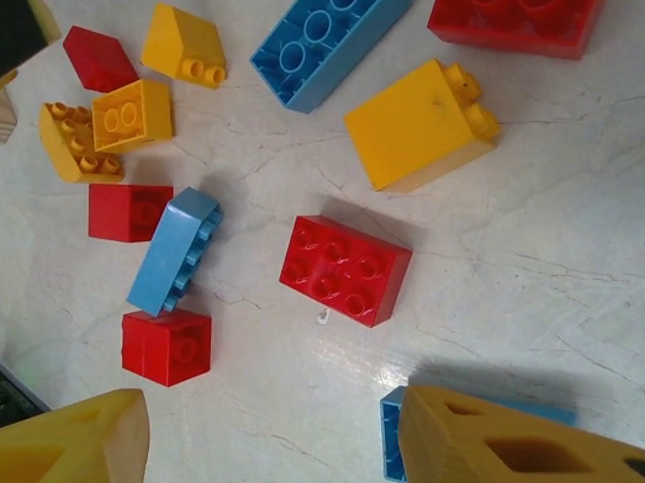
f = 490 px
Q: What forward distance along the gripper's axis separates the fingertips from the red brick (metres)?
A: 0.104 m more.
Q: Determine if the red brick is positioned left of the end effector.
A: Nope.
